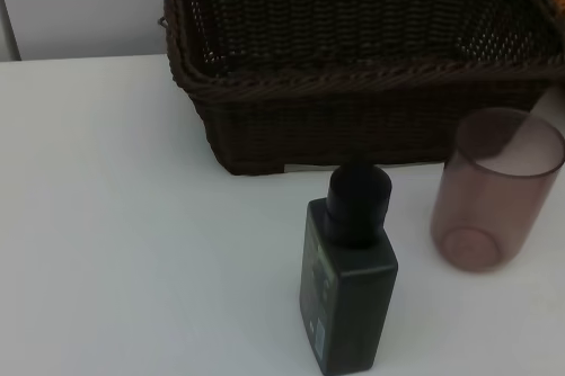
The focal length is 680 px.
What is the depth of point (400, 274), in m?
0.486
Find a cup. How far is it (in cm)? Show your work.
Position in the image: (508, 158)
Opposite edges: (452, 263), (526, 113)
Size in pixels = sqrt((526 - 452)^2 + (263 - 113)^2) = 167 px
Real size ≈ 11.1 cm
Distance from the camera = focal length * real size / size in pixels = 680 * 11.1 / 167 = 45.2 cm
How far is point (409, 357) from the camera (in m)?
0.440
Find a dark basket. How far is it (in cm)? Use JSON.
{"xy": [245, 45], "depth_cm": 64.1}
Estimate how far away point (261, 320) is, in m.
0.460
